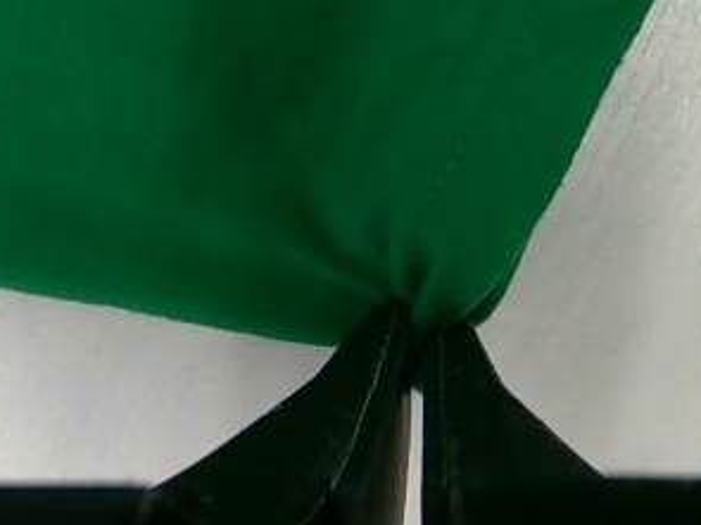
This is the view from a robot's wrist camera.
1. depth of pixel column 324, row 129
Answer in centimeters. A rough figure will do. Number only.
14
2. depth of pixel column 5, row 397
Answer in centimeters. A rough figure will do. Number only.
16
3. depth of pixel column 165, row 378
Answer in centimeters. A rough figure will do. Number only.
16
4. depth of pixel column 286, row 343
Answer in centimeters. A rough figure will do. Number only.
16
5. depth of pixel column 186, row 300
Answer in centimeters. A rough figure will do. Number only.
15
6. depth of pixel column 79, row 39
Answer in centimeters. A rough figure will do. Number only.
13
